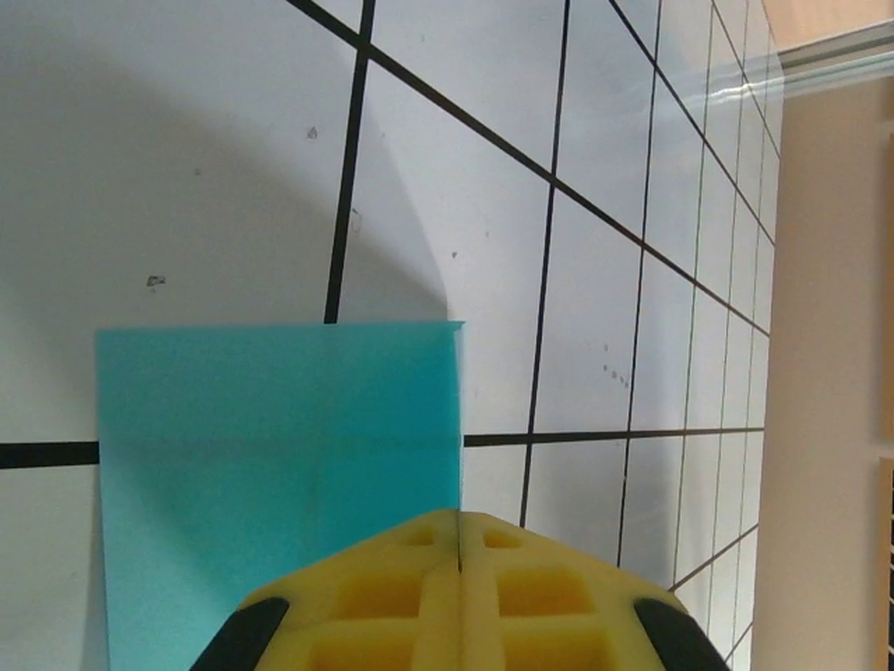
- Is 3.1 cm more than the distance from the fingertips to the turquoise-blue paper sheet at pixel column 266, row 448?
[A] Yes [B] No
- [B] No
